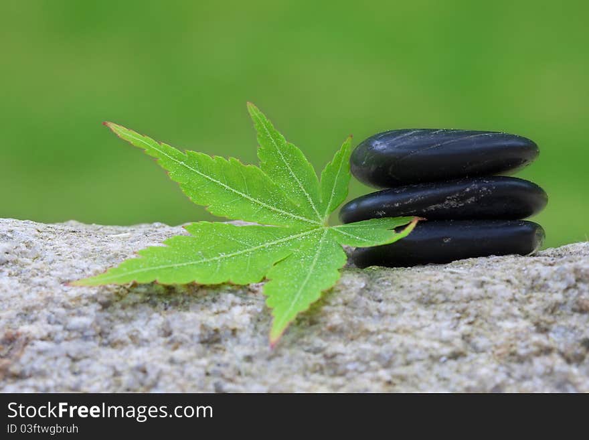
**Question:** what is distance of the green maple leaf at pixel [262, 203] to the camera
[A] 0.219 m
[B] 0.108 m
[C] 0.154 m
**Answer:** [A] 0.219 m

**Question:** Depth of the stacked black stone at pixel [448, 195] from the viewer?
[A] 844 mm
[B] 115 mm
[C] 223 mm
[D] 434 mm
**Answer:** [C] 223 mm

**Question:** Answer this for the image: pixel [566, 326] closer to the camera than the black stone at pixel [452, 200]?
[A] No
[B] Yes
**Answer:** [B] Yes

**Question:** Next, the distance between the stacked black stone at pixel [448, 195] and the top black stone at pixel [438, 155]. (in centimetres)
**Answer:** 0.9 cm

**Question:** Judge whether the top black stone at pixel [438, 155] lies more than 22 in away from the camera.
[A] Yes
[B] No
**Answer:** [B] No

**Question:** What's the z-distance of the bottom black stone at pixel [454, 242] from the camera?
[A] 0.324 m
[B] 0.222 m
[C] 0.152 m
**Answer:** [B] 0.222 m

